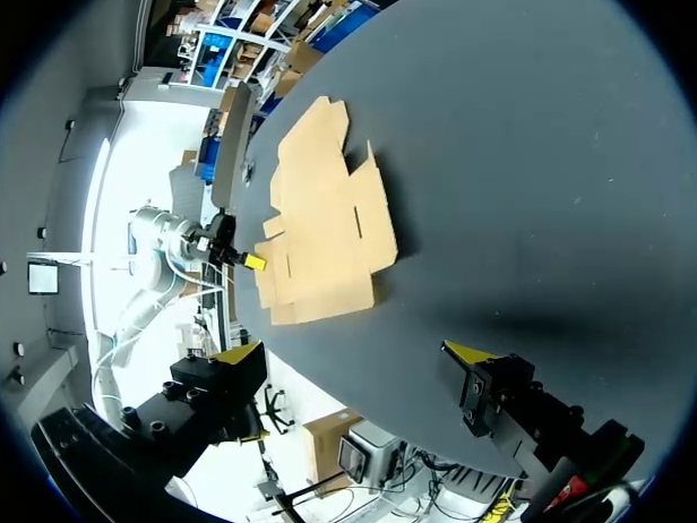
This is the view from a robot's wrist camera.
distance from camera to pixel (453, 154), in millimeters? 193 millimeters
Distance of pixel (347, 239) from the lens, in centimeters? 28.3 centimeters
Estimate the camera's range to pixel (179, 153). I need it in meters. 2.525 meters
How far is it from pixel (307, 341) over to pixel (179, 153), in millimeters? 3608 millimeters
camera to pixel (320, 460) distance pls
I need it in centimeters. 101.7 centimeters
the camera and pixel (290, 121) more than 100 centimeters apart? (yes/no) no
